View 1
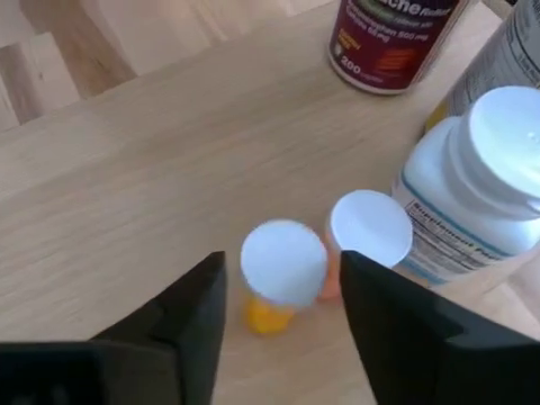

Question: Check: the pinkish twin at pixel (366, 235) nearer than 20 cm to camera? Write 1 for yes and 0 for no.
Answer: 1

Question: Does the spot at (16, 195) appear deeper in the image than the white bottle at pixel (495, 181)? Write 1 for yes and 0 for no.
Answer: 1

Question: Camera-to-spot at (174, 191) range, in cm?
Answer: 17.7

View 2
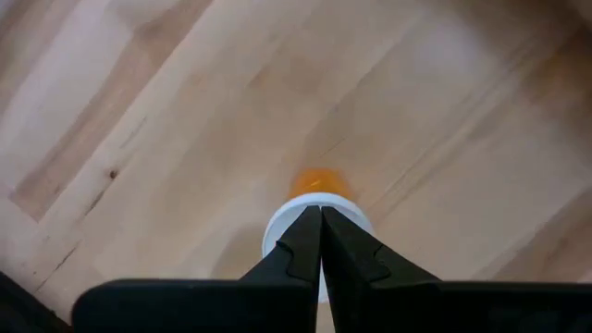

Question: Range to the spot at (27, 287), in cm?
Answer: 21.0

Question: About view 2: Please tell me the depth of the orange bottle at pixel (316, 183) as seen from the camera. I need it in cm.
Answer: 17.5

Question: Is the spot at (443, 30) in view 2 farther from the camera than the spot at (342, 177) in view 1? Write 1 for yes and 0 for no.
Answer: 0

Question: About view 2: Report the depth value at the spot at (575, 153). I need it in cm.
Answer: 16.5

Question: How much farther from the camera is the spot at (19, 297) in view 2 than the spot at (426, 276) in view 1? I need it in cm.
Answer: 4.3

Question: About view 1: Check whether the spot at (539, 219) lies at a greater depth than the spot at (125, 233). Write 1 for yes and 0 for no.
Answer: 0

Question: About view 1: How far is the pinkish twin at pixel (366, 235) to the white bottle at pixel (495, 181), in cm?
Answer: 3.8

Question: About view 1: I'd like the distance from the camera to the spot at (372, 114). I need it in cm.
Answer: 20.4

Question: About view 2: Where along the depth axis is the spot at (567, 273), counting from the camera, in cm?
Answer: 18.1

